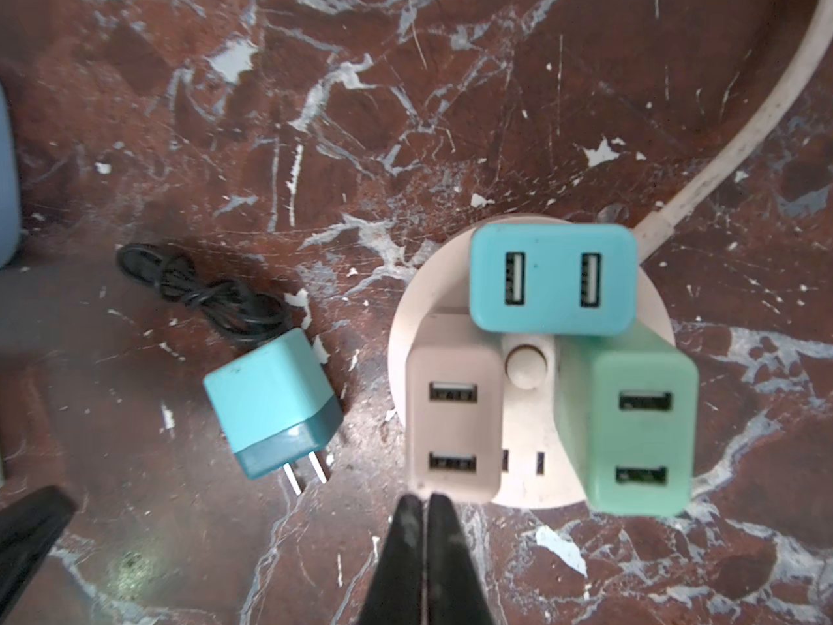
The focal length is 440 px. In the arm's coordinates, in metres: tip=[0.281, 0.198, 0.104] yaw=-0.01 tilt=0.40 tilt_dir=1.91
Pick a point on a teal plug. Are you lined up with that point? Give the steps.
Teal plug: at (272, 397)
Spot straight below the gripper: (435, 459)
Error right in the picture: about -0.070 m
Error up in the picture: about -0.007 m, ignoring height (the point only appears above the landing spot because of the viewpoint)
Picture right, in the arm's axes = (cos(yaw), sin(yaw)) = (cos(-0.01), sin(-0.01)) = (1.000, -0.010)
Picture up, in the arm's axes = (-sin(yaw), cos(yaw)) = (0.010, 1.000)
Move = error right * picture right + error up * picture up = -0.070 * (1.000, -0.010) + (-0.007) * (0.010, 1.000) = (-0.070, -0.006) m
New position = tip + move = (0.281, 0.198) + (-0.070, -0.006) = (0.211, 0.192) m
Distance to move = sqrt((-0.070)^2 + (-0.006)^2) = 0.070 m
Lined up (within 0.02 m)? 0.070 >= 0.02, so no
